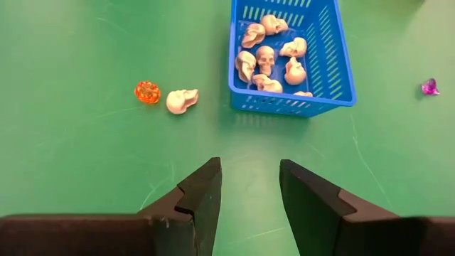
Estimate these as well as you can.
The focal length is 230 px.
<question>Which is closest to the camera between the blue tray and the purple trinket?
[A] the blue tray
[B] the purple trinket</question>
<answer>A</answer>
<question>Determine the physical width of the orange pumpkin. Report lengths in cm.</question>
<answer>2.5 centimetres</answer>
<question>What's the distance from my viewpoint to the orange pumpkin?
[A] 48.6 centimetres
[B] 22.3 centimetres
[C] 106.0 centimetres
[D] 10.2 centimetres</question>
<answer>B</answer>
